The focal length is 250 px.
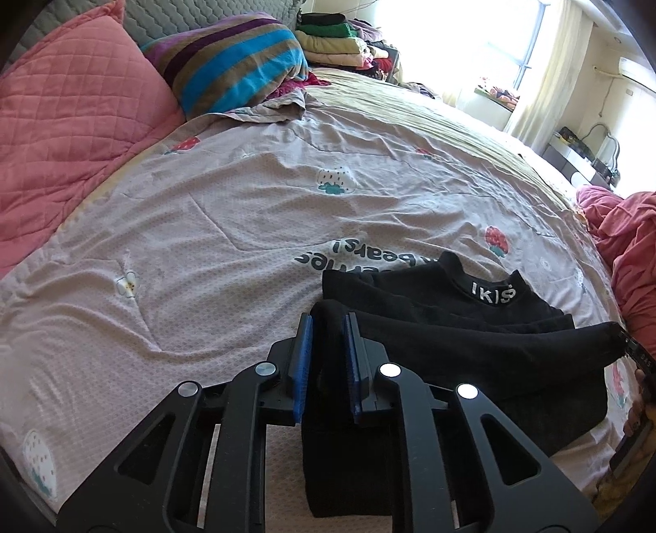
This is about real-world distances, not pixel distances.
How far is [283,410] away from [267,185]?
0.996 ft

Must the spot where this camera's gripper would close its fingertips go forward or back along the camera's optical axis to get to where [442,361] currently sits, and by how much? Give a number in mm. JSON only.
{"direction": "forward", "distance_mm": 46}

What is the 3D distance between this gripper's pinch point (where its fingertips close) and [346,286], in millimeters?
94

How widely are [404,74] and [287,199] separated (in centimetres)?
257.1

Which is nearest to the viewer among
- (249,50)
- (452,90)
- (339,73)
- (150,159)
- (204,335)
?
(204,335)

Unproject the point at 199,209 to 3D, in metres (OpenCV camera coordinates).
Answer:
(-0.154, -0.063, 0.273)

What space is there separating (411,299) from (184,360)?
0.698 ft

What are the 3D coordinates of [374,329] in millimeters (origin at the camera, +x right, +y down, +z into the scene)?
(36, 52, 187)

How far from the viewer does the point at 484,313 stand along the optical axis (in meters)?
0.248

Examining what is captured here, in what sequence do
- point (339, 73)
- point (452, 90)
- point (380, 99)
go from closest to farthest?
point (380, 99) < point (339, 73) < point (452, 90)

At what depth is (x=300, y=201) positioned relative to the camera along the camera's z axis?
12.08 inches

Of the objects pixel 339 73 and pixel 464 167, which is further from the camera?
pixel 339 73

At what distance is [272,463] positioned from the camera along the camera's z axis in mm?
129

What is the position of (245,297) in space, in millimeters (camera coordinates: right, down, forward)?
(-72, 31, 213)

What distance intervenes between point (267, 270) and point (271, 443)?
151 millimetres

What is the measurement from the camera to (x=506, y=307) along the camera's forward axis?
262mm

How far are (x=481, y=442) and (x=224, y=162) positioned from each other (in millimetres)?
395

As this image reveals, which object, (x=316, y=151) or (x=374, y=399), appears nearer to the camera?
(x=374, y=399)

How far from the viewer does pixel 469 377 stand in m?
0.171

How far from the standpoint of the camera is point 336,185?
34.9cm

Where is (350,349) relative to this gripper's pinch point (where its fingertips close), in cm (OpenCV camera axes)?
(0.9, -0.3, -4.4)

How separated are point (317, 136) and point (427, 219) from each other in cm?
26.6

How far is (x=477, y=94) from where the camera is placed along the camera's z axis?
6.108 feet

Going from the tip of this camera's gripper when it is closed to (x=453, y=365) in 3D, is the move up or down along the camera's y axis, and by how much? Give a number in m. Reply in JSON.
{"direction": "down", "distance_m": 0.050}

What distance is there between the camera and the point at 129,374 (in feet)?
0.462

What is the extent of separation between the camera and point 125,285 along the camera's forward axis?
0.616ft

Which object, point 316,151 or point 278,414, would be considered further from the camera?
point 316,151
